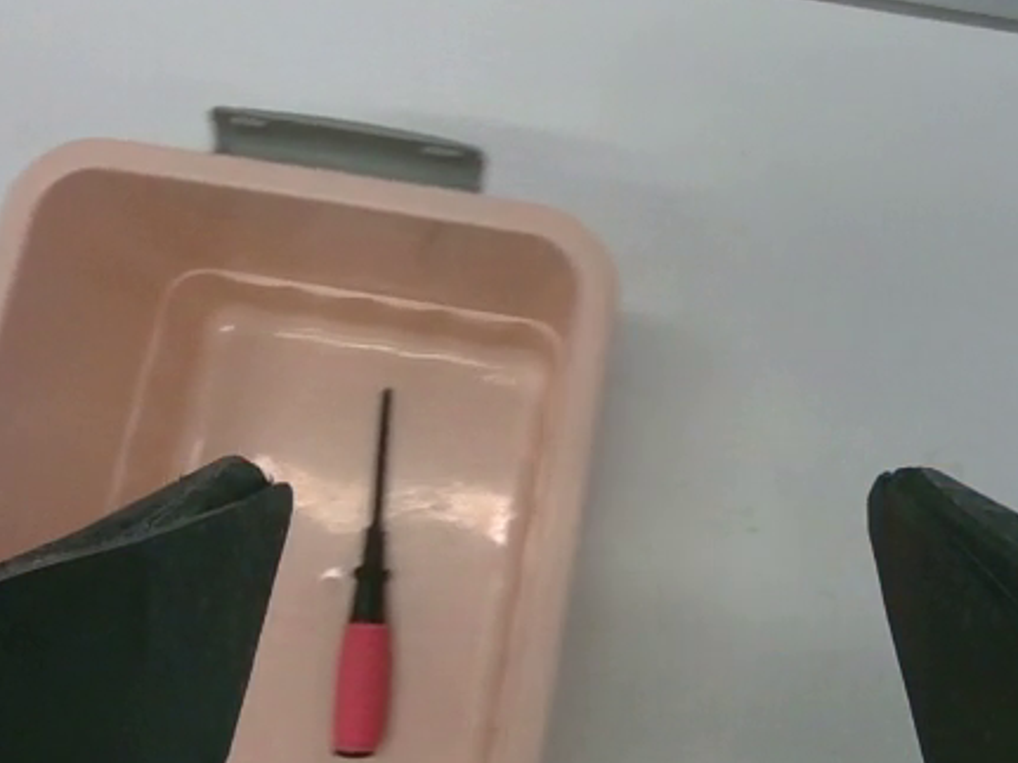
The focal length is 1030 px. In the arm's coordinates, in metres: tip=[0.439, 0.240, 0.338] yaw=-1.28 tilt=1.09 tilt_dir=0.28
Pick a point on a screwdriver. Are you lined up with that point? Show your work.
Screwdriver: at (367, 634)
Spot straight below the gripper: (573, 530)
Offset right in the image ≈ -0.090 m
Offset up in the image ≈ -0.040 m
Image right, in the arm's axes = (cos(yaw), sin(yaw)) = (cos(-1.28), sin(-1.28)) = (0.287, -0.958)
Image up, in the arm's axes = (-sin(yaw), cos(yaw)) = (0.958, 0.287)
Move = offset right · image right + offset up · image up = -0.090 · (0.287, -0.958) + (-0.040) · (0.958, 0.287) = (-0.064, 0.075) m
New position = tip + move = (0.439, 0.240) + (-0.064, 0.075) = (0.375, 0.315) m
Distance to move = √((-0.064)² + 0.075²) = 0.099 m
Lined up (within 0.02 m)? 0.099 ≥ 0.02, so no
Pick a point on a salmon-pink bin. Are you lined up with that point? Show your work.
Salmon-pink bin: at (220, 291)
Spot straight below the gripper: (573, 530)
Offset right in the image ≈ -0.160 m
Offset up in the image ≈ 0.111 m
Image right, in the arm's axes = (cos(yaw), sin(yaw)) = (cos(-1.28), sin(-1.28)) = (0.287, -0.958)
Image up, in the arm's axes = (-sin(yaw), cos(yaw)) = (0.958, 0.287)
Move = offset right · image right + offset up · image up = -0.160 · (0.287, -0.958) + 0.111 · (0.958, 0.287) = (0.060, 0.185) m
New position = tip + move = (0.439, 0.240) + (0.060, 0.185) = (0.499, 0.425) m
Distance to move = √(0.060² + 0.185²) = 0.194 m
Lined up (within 0.02 m)? 0.194 ≥ 0.02, so no
